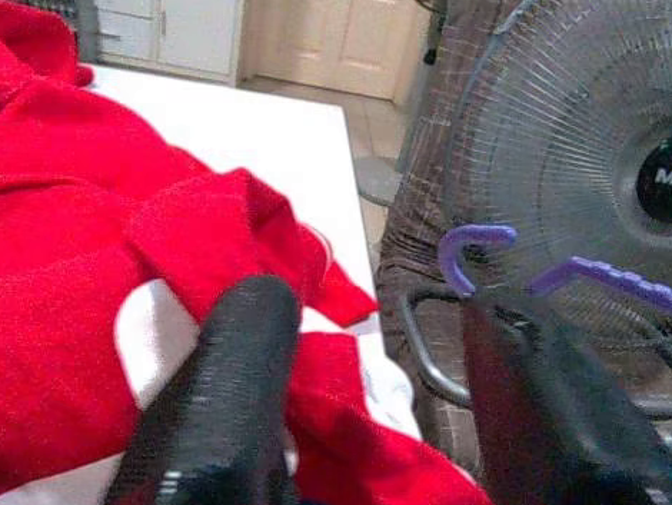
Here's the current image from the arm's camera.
**The spot at pixel x=20, y=153 vs the spot at pixel x=349, y=228: is the first one farther from the camera? Reply YES or NO.**
NO

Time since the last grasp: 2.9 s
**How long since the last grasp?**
2.9 s

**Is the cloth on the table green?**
No, it's red and white.

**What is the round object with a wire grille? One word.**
Fan

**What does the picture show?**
Two dark gripper fingers are in front of a red and white garment on a white table, with a purple hanger and a large fan to the right.

**Is the spot at pixel x=33, y=411 further back in the scene than the spot at pixel x=20, y=251? Reply YES or NO.**
NO

**How far off is the fan at x=646, y=149 from whoever took this picture? Use centimetres. Number only.**
58.5

